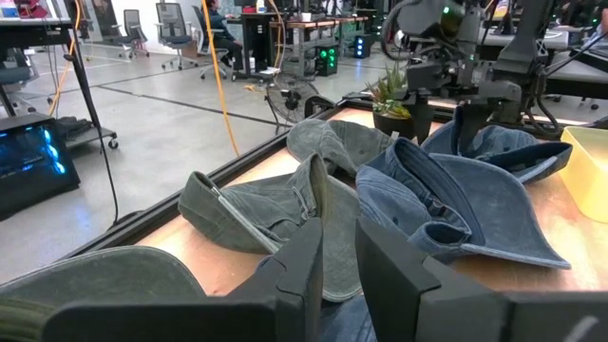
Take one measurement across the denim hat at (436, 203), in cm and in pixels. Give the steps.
True size ≈ 22.1 cm
Opposite edges: (357, 180), (542, 235)
Size in pixels = √((542 - 357)² + (235 - 180)²) = 193 px
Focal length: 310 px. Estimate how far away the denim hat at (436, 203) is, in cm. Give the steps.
Distance from the camera = focal length · true size / size in pixels = 310 · 22.1 / 193 = 35.5 cm
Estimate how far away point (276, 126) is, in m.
3.25
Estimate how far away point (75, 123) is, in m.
2.54
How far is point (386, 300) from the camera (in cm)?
7.5
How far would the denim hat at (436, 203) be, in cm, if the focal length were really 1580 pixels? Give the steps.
Distance from the camera = focal length · true size / size in pixels = 1580 · 22.1 / 193 = 180.9 cm
